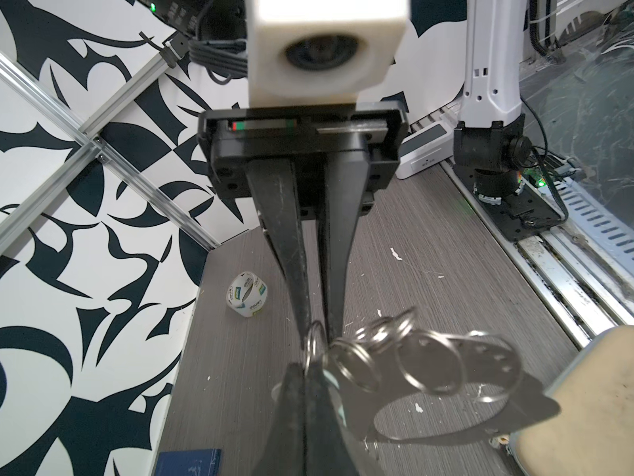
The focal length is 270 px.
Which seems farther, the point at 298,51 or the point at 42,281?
the point at 42,281

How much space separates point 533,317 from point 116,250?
0.818m

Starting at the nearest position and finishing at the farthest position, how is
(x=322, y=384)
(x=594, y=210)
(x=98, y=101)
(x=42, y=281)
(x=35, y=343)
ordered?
1. (x=322, y=384)
2. (x=594, y=210)
3. (x=35, y=343)
4. (x=42, y=281)
5. (x=98, y=101)

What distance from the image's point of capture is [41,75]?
21.50 inches

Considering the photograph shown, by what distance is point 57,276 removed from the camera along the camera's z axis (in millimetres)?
501

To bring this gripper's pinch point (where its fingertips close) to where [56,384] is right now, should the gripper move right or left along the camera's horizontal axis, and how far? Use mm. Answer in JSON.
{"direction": "left", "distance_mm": 455}

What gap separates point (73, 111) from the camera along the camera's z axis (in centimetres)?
60.2

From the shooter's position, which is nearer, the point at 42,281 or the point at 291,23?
the point at 291,23

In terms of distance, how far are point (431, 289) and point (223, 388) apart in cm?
43.3

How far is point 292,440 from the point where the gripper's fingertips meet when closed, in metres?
0.032

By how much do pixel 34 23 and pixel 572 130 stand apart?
3.409 feet

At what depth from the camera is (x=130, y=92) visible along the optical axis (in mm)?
574

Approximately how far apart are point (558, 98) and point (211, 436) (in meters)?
0.886

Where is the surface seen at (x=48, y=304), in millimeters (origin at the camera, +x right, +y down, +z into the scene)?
(-508, 117, 477)

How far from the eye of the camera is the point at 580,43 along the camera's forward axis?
1.910 ft

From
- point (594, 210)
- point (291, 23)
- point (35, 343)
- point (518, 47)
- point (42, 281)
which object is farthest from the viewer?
point (42, 281)

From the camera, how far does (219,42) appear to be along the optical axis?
14.6cm

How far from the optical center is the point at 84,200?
1.953 feet

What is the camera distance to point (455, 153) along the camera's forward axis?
0.423 metres

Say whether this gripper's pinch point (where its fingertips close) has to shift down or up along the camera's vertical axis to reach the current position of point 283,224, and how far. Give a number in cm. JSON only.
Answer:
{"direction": "up", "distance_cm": 5.3}

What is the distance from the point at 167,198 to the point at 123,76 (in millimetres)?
321

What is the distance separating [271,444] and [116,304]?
695 millimetres

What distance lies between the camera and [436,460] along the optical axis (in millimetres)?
330

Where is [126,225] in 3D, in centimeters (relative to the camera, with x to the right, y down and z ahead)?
(-50.5, -3.2, 67.2)

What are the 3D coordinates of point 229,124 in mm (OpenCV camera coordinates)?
(-42, -50, 121)

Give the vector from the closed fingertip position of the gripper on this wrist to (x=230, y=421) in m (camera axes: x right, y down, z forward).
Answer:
(-0.151, 0.262, 0.389)

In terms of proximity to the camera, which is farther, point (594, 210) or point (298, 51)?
point (594, 210)
